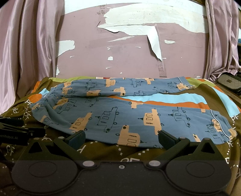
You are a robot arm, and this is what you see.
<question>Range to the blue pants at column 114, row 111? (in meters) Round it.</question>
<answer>0.31 m</answer>
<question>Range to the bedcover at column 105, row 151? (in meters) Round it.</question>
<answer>0.18 m</answer>
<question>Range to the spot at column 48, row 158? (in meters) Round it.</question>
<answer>0.05 m</answer>
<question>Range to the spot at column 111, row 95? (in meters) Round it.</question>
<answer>0.39 m</answer>
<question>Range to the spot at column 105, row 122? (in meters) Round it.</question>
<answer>0.27 m</answer>
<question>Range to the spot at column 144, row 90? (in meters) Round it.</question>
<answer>0.43 m</answer>
